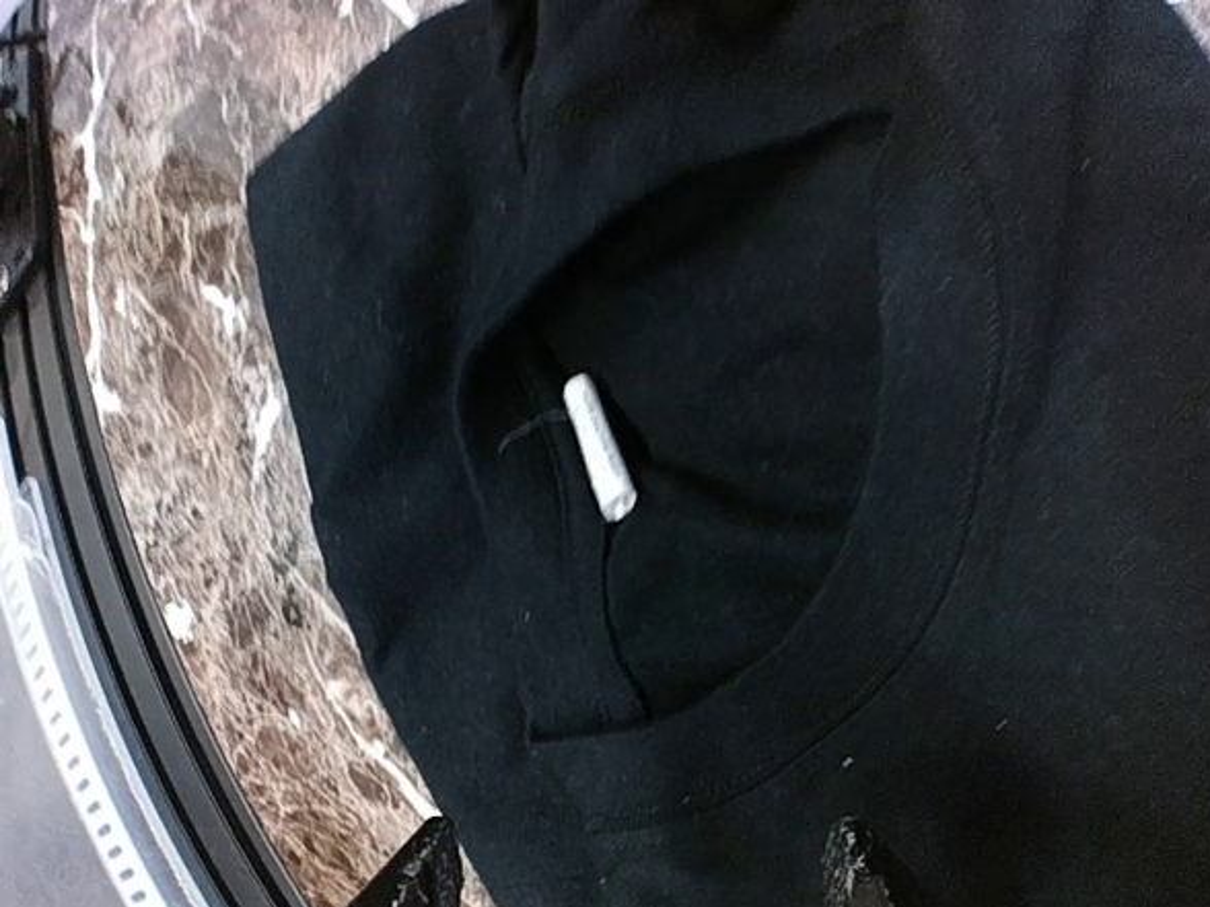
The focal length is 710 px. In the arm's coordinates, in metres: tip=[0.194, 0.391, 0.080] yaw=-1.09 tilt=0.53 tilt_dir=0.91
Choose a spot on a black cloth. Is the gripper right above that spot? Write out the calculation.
Black cloth: at (1036, 667)
Spot straight below the gripper: (693, 760)
Error right in the picture ≈ 0.065 m
Error up in the picture ≈ 0.021 m
Picture right, in the arm's axes = (cos(yaw), sin(yaw)) = (cos(-1.09), sin(-1.09)) = (0.462, -0.887)
Picture up, in the arm's axes = (-sin(yaw), cos(yaw)) = (0.887, 0.462)
Move = error right * picture right + error up * picture up = 0.065 * (0.462, -0.887) + 0.021 * (0.887, 0.462) = (0.049, -0.048) m
Target = tip + move = (0.194, 0.391) + (0.049, -0.048) = (0.243, 0.343) m
Distance to move = sqrt(0.049^2 + (-0.048)^2) = 0.069 m
Lined up (within 0.02 m)? 0.069 >= 0.02, so no
